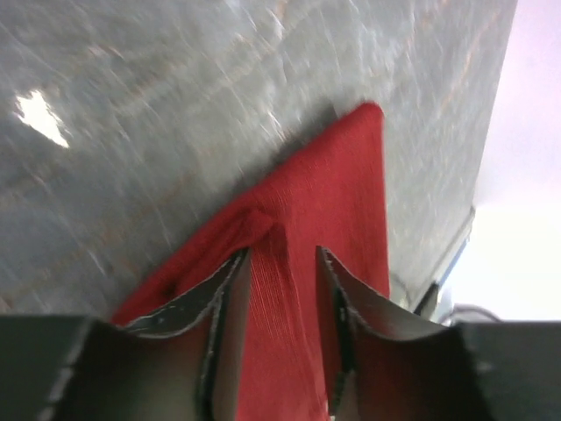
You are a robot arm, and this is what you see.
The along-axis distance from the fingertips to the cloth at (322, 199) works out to 0.046 m.
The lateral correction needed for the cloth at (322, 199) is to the right.
